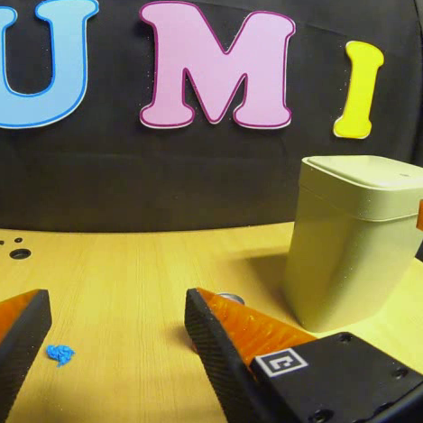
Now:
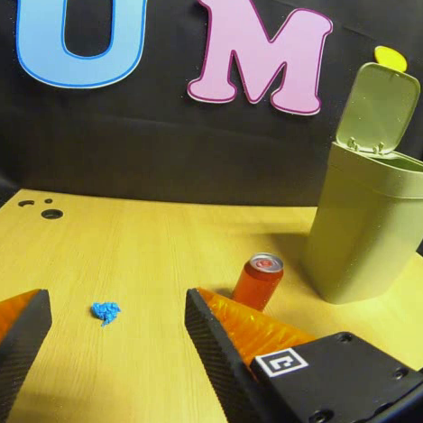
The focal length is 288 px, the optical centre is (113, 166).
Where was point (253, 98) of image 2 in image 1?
[214, 118]
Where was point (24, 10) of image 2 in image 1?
out of view
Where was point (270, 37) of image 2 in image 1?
[225, 48]
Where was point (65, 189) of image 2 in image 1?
[34, 227]
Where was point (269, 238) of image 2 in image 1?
[246, 263]
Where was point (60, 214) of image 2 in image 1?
[29, 253]
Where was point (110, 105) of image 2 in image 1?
[63, 141]
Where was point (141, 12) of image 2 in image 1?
[81, 39]
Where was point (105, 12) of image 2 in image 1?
[44, 43]
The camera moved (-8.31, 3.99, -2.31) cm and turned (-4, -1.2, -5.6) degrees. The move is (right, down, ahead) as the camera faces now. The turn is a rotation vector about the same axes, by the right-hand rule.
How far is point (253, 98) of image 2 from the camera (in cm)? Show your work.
In image 1: (214, 118)
Lens distortion: too large to triangulate
Estimated depth ≈ 59.1 cm
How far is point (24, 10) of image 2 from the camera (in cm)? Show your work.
In image 1: out of view, so can't triangulate
Estimated depth ≈ 54.7 cm
